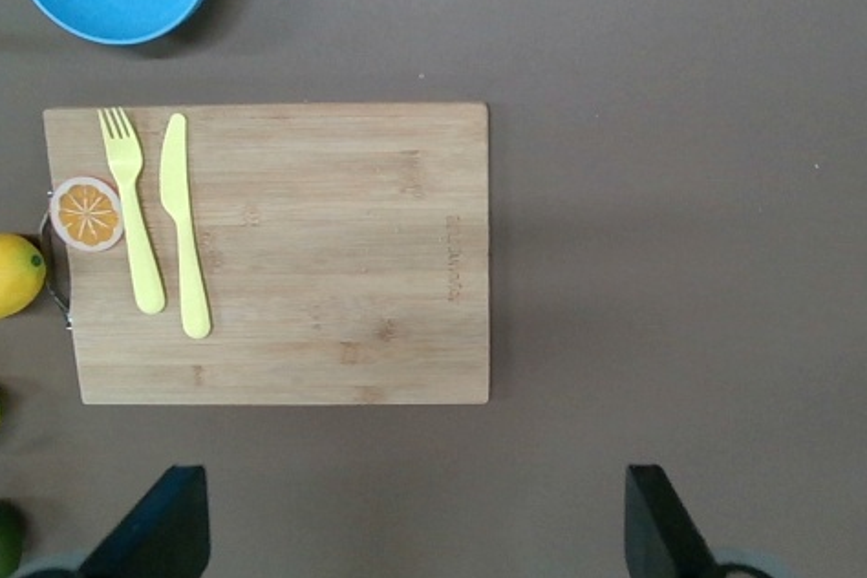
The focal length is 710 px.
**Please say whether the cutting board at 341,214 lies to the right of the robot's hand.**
No

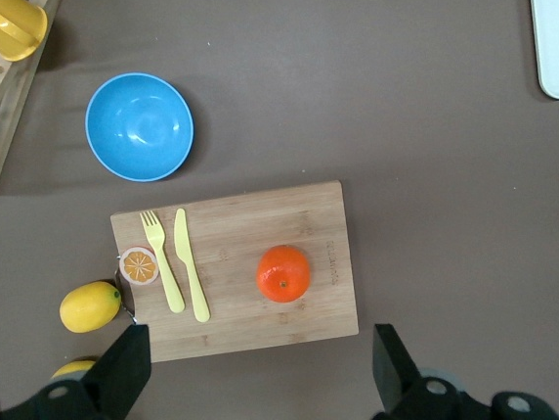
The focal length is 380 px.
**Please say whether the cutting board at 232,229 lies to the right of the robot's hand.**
No

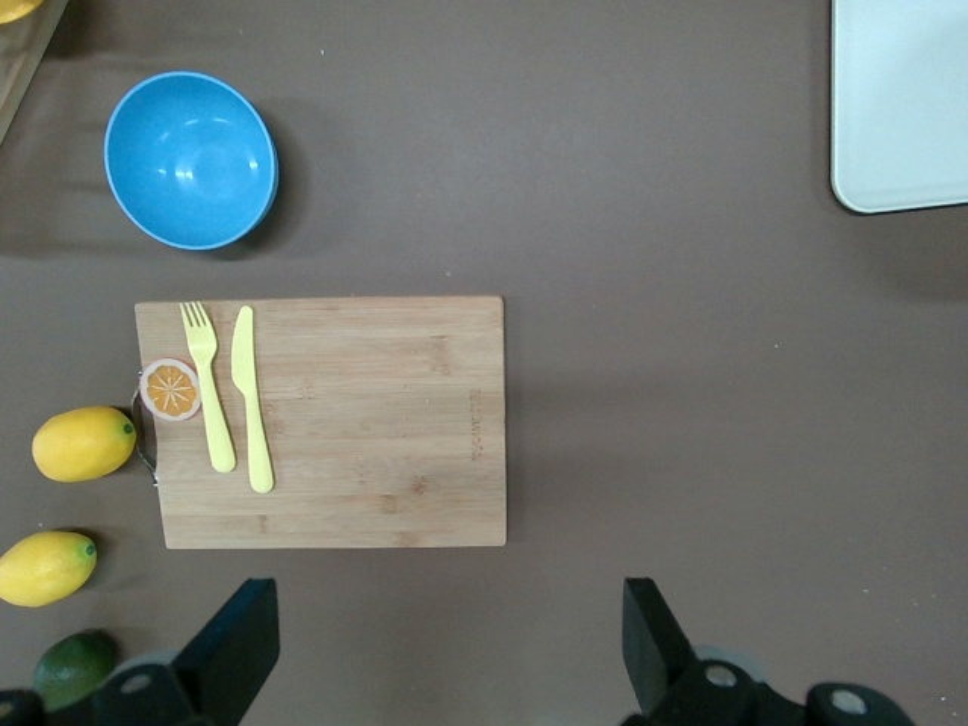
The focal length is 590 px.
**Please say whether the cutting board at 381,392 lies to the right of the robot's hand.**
No

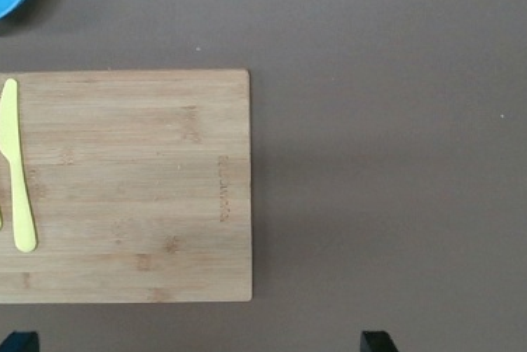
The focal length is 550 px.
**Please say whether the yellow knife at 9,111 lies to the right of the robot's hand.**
No

